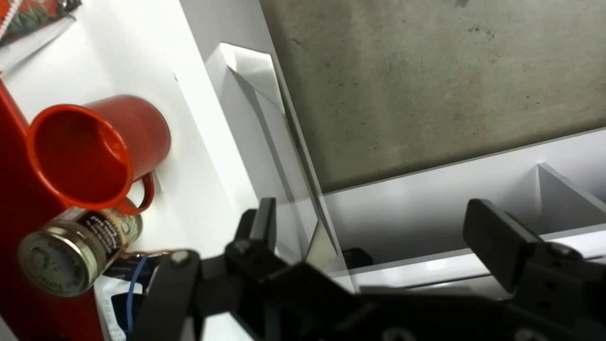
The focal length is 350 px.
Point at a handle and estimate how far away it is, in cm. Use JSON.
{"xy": [148, 187], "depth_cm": 36.1}
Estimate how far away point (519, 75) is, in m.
1.135
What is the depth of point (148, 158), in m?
0.311
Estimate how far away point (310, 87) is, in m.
1.251
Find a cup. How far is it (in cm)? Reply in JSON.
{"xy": [97, 142], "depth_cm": 34.7}
